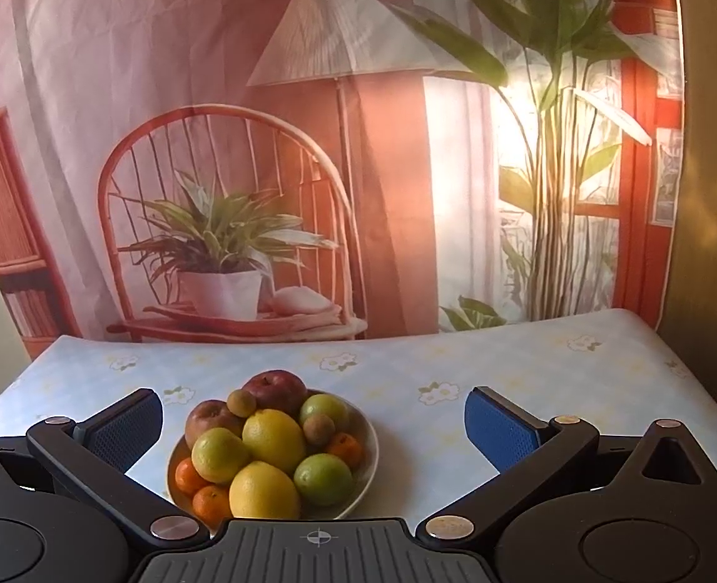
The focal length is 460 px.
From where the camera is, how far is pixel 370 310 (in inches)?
27.72

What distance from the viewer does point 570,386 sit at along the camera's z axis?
1.523 feet

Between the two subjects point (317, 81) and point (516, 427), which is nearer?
point (516, 427)

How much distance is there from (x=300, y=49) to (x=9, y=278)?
69.5 cm

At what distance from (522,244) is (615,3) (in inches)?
14.61

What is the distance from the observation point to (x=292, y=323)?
2.325 feet

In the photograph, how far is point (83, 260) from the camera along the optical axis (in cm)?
69.9

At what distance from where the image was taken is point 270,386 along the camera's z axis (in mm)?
435

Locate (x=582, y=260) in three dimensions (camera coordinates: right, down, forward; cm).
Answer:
(33.3, -4.3, 63.5)

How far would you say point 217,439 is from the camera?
35.5 cm

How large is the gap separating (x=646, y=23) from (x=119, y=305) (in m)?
0.942

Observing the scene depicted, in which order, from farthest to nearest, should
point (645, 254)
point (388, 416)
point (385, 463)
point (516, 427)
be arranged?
point (645, 254)
point (388, 416)
point (385, 463)
point (516, 427)

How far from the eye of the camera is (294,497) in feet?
1.106

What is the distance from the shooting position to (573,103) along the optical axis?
533 millimetres

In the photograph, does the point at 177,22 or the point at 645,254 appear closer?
the point at 177,22

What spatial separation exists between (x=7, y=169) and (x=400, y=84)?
65.4cm

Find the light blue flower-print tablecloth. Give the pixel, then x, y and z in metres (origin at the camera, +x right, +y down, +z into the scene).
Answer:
[553, 376], at (0.219, 0.095, 0.485)

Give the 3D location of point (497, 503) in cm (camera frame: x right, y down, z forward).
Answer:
(2.2, 3.3, 6.5)
